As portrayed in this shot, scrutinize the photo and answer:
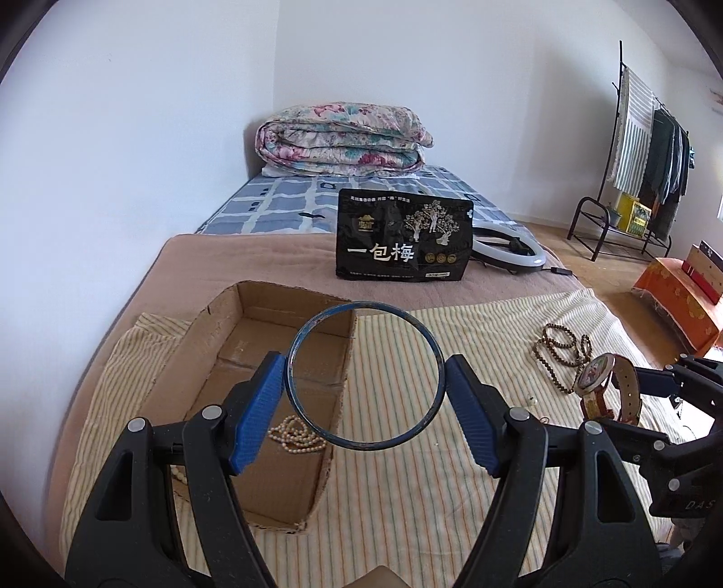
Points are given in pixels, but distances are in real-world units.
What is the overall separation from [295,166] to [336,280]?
78.6 cm

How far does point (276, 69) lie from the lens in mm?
1141

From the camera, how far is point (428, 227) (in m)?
0.451

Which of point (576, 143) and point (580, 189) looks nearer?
point (576, 143)

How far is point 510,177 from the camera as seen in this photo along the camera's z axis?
1630mm

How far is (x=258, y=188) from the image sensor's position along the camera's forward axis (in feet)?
3.101

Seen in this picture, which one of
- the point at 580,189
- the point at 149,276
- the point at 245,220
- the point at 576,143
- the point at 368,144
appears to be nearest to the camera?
the point at 149,276

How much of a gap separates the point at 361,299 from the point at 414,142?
895mm

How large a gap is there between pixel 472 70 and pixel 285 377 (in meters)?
1.854

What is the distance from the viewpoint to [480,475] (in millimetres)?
211

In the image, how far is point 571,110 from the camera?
1.287 m

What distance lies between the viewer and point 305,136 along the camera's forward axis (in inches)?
38.93

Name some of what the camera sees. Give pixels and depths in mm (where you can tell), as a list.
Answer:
- orange-covered box (683, 299)
- clothes rack (642, 172)
- thin blue bangle (337, 441)
- open cardboard box (253, 308): 356 mm
- cream pearl bracelet (296, 434)

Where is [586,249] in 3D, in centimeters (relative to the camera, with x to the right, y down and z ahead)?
(165.0, -26.3, 155.4)

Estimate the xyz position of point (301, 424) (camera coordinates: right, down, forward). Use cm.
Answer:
(-6.2, 13.9, 25.0)

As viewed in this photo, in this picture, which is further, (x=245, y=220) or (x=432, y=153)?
(x=432, y=153)

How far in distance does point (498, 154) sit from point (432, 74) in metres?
0.674

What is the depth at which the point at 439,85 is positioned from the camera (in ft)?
4.156
